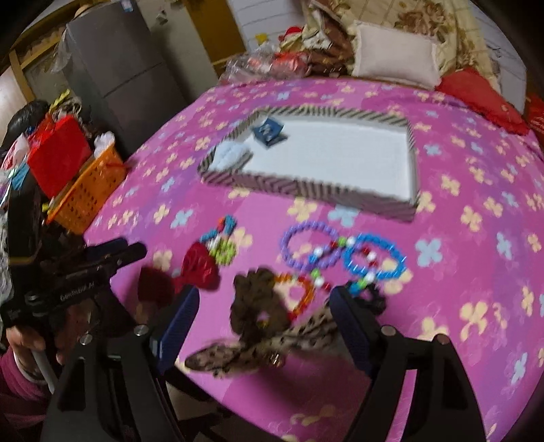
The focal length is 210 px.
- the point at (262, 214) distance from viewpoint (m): 0.277
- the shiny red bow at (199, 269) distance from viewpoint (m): 0.229
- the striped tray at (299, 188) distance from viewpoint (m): 0.254
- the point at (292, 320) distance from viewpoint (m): 0.184
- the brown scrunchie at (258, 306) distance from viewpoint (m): 0.175
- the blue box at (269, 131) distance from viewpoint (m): 0.364
